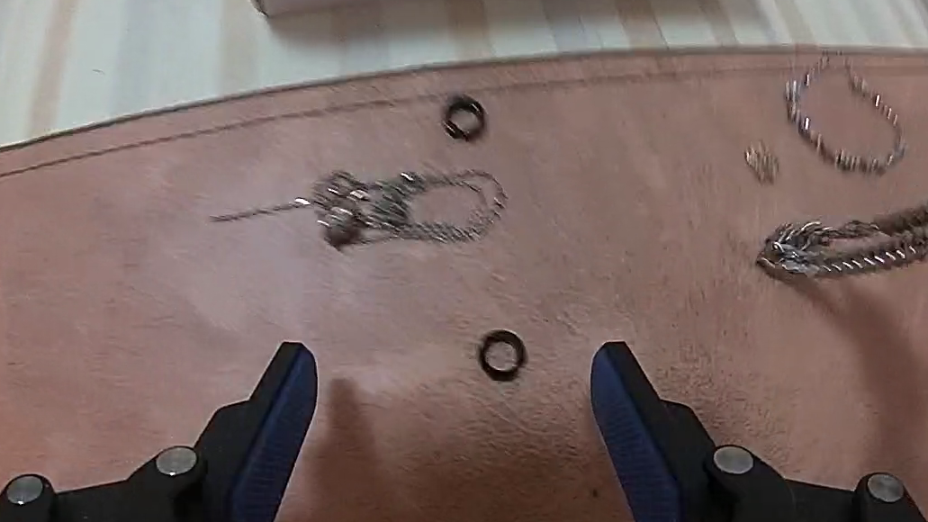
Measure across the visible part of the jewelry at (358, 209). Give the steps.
True size ~ 1.9 cm
Edges: (358, 179), (358, 243)
Size in pixels = 243 - 179 = 64 px
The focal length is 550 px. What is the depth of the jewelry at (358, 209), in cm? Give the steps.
Depth = focal length * true size / size in pixels = 550 * 1.9 / 64 = 16.3 cm
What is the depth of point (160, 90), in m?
0.169
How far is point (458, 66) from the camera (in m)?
0.178
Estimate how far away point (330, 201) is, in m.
0.160
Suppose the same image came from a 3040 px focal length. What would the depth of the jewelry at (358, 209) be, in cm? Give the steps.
Depth = focal length * true size / size in pixels = 3040 * 1.9 / 64 = 90.2 cm
